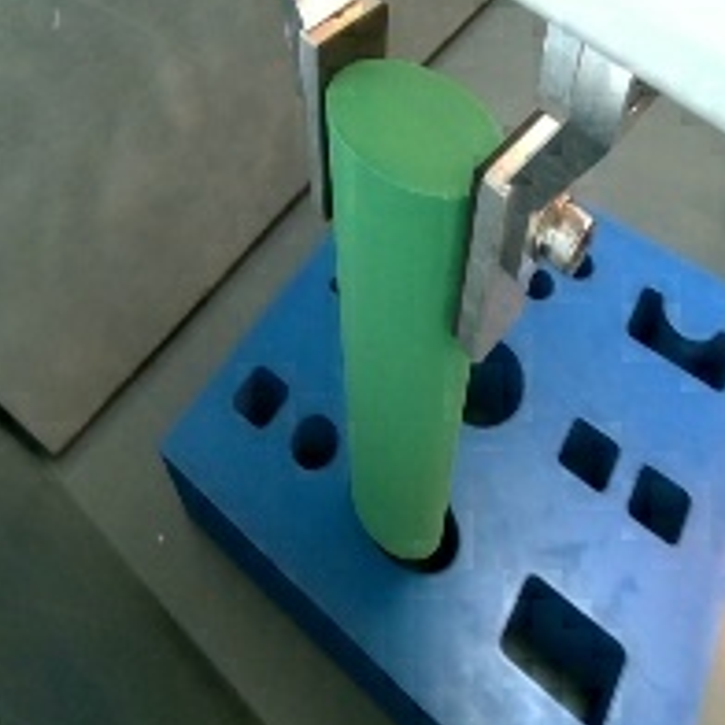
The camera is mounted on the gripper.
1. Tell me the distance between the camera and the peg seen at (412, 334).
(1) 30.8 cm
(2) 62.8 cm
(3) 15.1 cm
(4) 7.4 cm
(3)
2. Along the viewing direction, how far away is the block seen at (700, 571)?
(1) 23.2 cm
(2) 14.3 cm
(1)
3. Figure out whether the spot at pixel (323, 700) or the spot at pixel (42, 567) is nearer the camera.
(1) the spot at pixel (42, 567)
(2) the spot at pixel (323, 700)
(1)
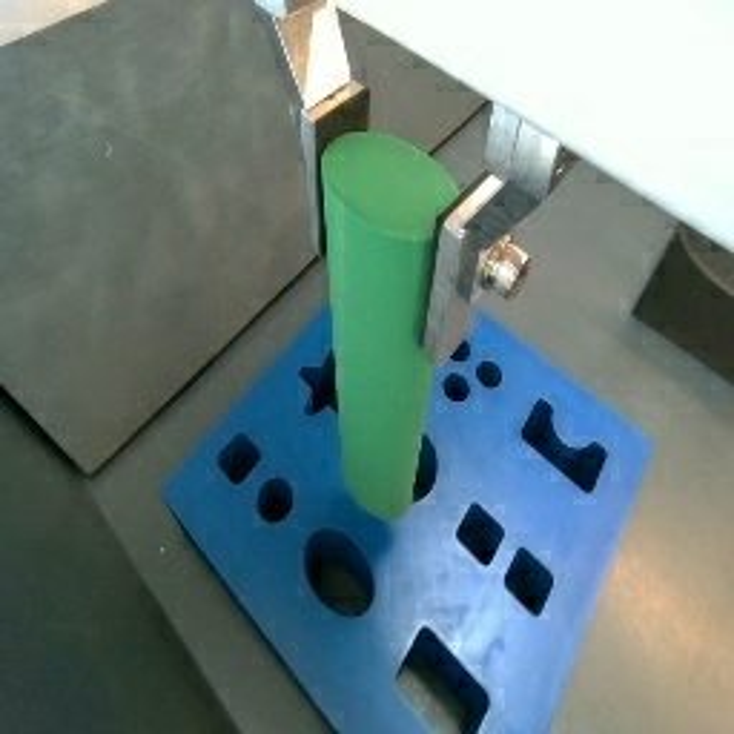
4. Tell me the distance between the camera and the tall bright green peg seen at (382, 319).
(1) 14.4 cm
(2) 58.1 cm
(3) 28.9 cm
(1)
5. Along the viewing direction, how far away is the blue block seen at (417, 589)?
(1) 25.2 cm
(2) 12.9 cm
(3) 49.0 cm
(1)
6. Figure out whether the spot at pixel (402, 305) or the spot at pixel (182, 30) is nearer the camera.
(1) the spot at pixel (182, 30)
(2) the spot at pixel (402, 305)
(2)
